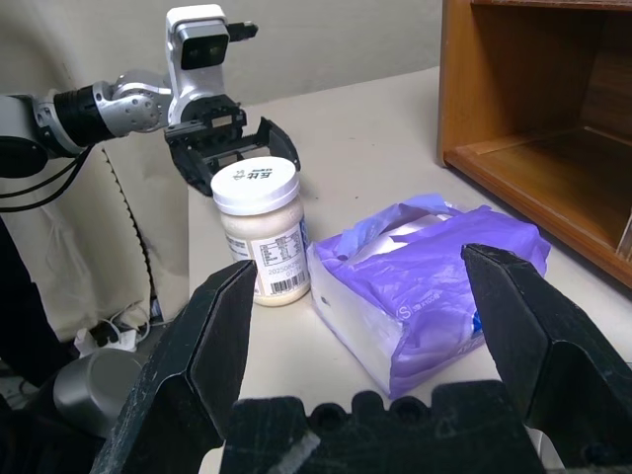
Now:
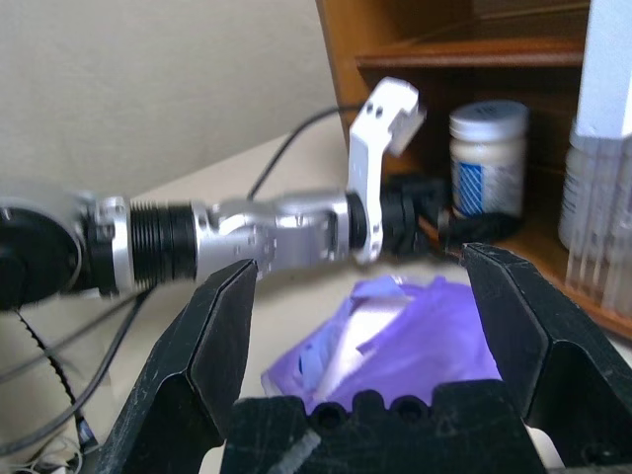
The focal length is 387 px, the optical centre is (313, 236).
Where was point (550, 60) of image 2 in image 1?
out of view
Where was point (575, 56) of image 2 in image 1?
out of view
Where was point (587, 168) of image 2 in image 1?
out of view
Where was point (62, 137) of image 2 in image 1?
hidden
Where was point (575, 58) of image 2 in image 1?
out of view
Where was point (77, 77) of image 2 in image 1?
out of view
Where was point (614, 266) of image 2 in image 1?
out of view
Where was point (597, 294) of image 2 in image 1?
out of view
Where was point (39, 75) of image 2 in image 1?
out of view
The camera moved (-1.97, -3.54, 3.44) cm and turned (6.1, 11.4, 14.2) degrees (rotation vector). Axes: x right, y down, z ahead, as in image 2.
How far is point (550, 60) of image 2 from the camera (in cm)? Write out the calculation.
In image 1: out of view, so can't triangulate
Depth by eye ~ 18.9 cm
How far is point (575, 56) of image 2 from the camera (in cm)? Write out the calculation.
In image 1: out of view, so can't triangulate
Depth by eye ~ 18.0 cm
